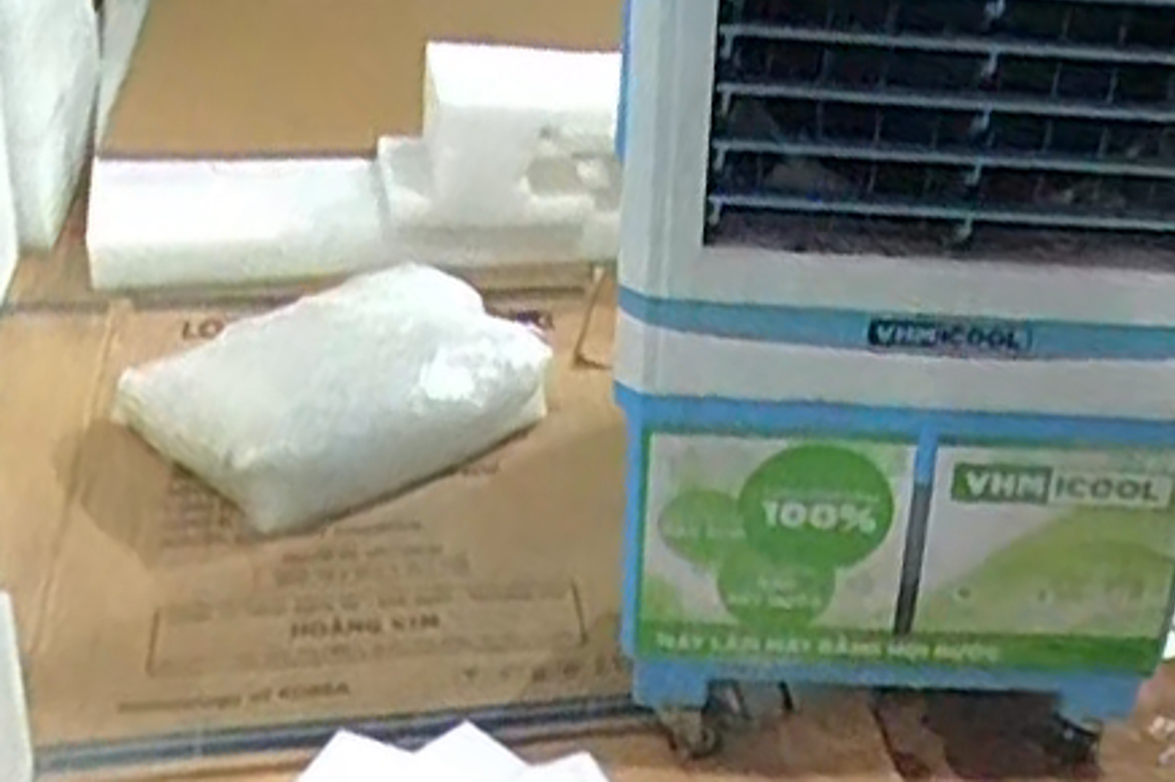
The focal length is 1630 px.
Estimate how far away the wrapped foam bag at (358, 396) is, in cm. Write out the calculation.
Endpoints: (170, 460), (529, 327)
Real size ~ 40.0 cm
Apparent size = sqrt((529 - 170)**2 + (460 - 327)**2) = 383 px
Distance from the camera = focal length * real size / apparent size = 1630 * 40.0 / 383 = 170.2 cm
